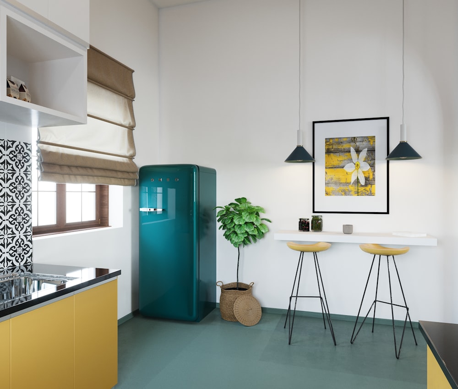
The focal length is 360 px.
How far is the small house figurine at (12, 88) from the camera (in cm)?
196.7
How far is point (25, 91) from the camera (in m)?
2.06
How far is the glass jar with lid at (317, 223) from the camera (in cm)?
373.0
